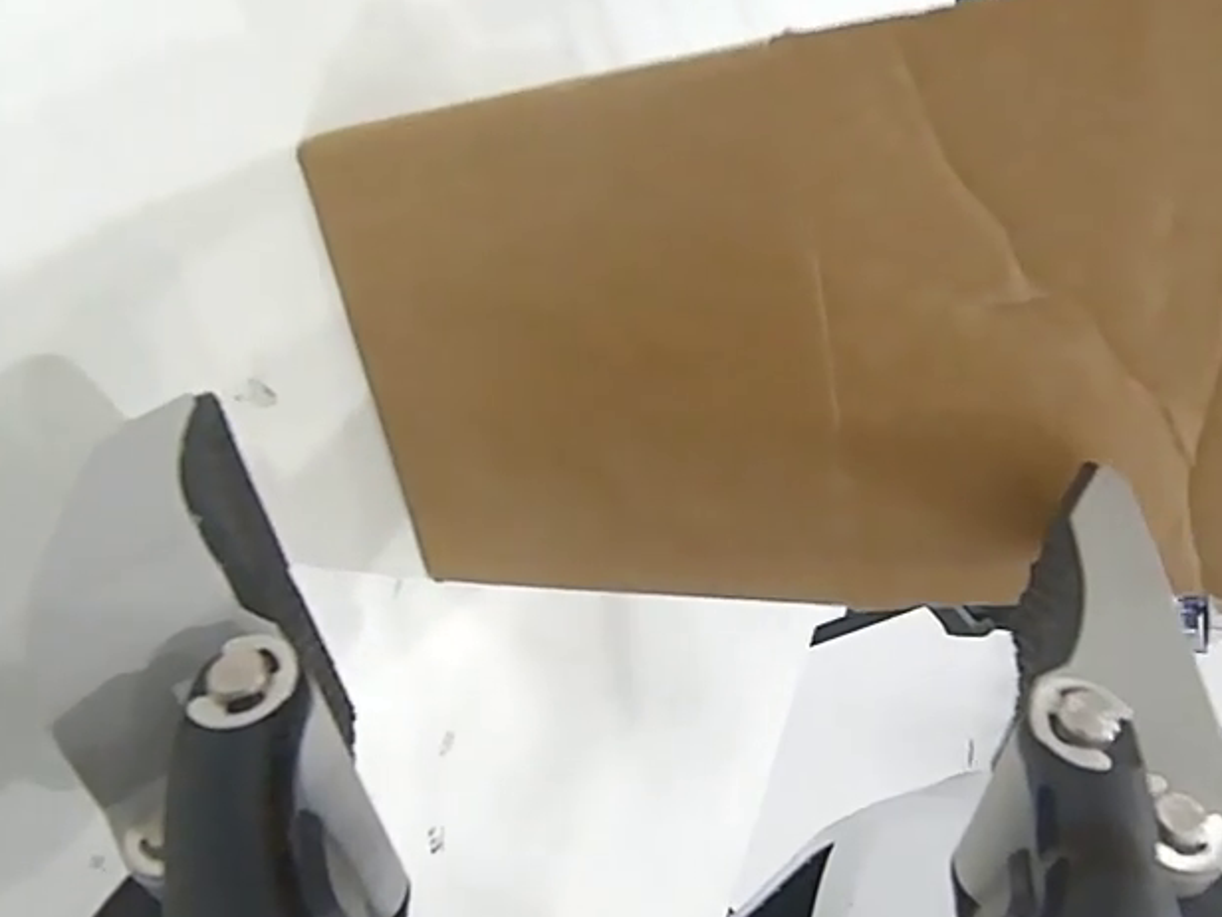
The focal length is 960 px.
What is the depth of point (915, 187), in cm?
11.9
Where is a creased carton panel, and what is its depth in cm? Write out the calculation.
Location: (945, 288)
Endpoints: (935, 11), (995, 601)
Size in pixels = √((995 − 935)² + (601 − 11)²) = 593 px
Real size ≈ 8.0 cm
Depth = focal length × real size / size in pixels = 960 × 8.0 / 593 = 13.0 cm
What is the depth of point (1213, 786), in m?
0.09
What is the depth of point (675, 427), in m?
0.14
